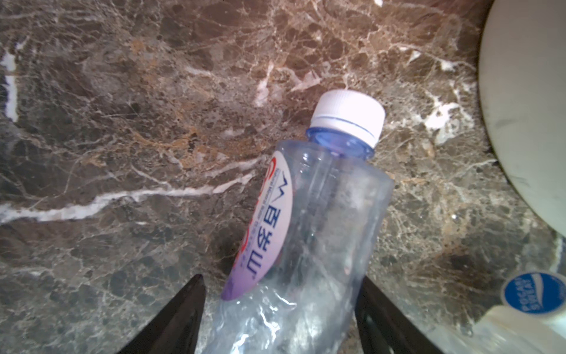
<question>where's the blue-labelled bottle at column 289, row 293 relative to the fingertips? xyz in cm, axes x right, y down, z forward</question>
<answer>(0.6, -0.8, -1.9)</answer>
